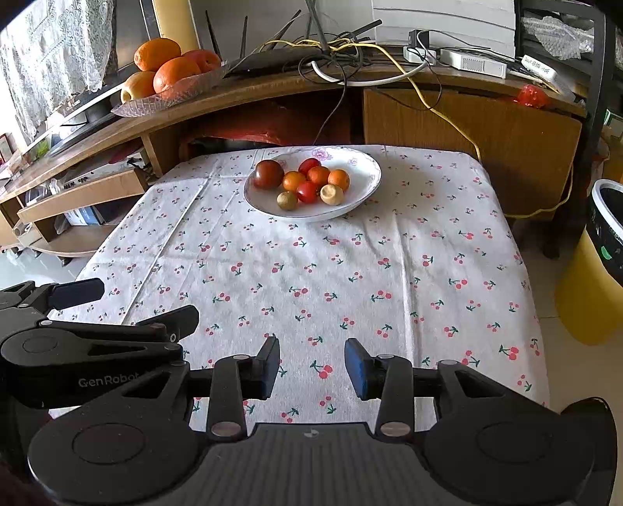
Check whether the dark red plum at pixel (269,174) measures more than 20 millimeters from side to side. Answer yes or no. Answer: Yes
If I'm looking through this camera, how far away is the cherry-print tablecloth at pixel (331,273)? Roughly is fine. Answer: From the lens, the cherry-print tablecloth at pixel (331,273) is about 30 centimeters away.
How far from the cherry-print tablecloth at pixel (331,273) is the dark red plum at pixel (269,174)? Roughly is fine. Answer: The cherry-print tablecloth at pixel (331,273) lies at a distance from the dark red plum at pixel (269,174) of about 17 centimeters.
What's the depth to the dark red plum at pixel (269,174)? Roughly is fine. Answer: The dark red plum at pixel (269,174) has a depth from the camera of 37 centimeters.
